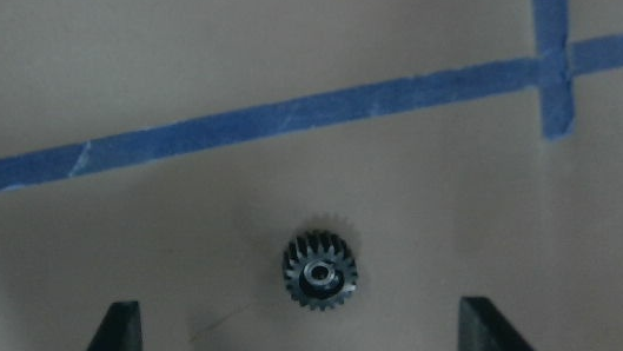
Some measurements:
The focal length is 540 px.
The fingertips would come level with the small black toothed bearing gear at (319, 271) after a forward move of 8 mm.
